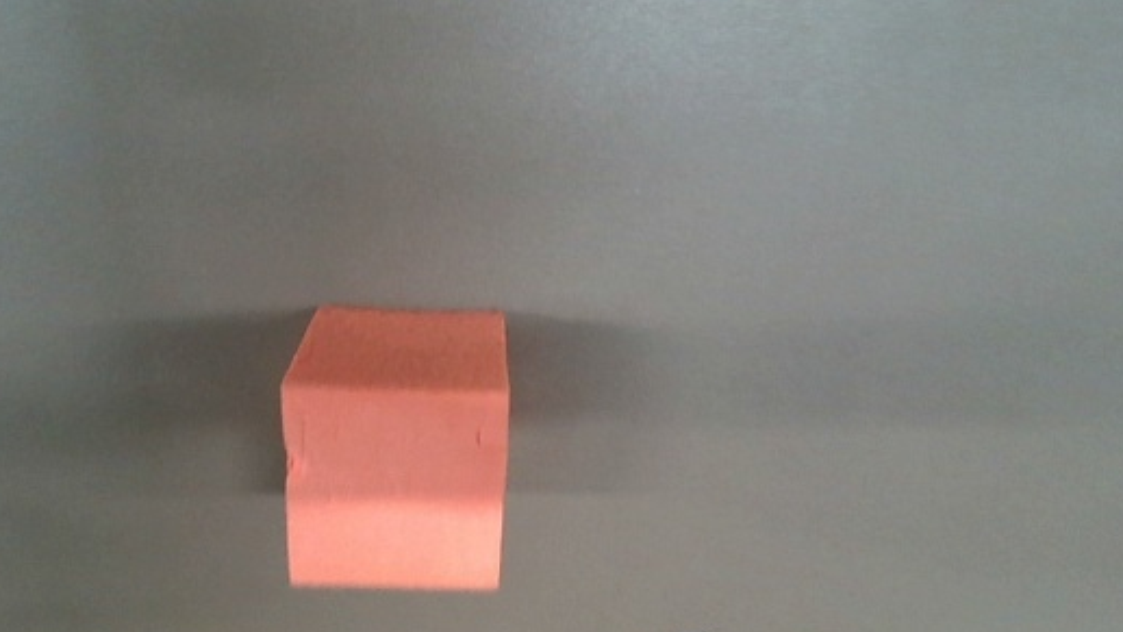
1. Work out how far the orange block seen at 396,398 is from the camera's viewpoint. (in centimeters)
21.9 cm
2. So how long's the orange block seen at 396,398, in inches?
3.3 in
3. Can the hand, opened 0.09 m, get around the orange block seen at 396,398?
Yes
